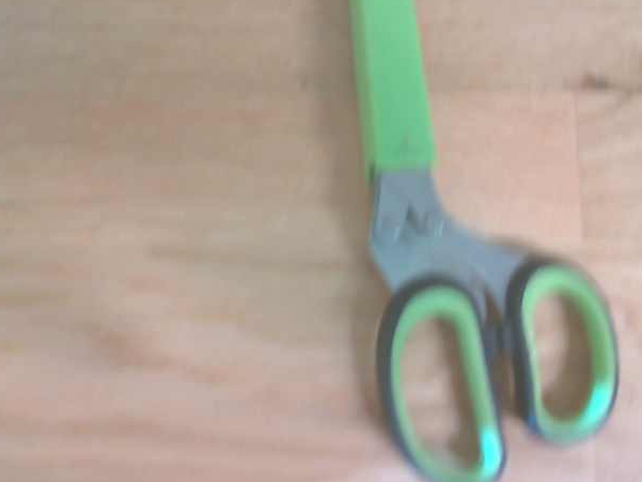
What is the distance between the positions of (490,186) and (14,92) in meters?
0.16

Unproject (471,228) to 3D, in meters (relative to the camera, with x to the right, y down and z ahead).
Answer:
(0.050, -0.004, 0.216)

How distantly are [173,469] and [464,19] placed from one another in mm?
177

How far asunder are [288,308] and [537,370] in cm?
8.2

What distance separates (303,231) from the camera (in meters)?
0.21

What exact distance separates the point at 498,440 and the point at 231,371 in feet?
0.28

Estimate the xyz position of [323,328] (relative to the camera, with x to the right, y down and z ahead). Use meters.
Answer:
(0.001, 0.029, 0.211)

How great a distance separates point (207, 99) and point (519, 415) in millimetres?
143

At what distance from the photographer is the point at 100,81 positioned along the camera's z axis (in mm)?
217

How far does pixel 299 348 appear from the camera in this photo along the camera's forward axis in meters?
0.21

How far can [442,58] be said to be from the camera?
0.729 ft

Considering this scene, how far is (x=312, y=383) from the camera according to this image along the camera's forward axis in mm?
209

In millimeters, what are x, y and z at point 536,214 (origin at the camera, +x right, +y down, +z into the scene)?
(72, -9, 217)

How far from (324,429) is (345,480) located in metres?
0.02

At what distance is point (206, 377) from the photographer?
0.682 feet

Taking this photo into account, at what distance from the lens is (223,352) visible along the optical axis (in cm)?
20.9

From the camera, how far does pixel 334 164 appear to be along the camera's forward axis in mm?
216

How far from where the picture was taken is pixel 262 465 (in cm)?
20.6
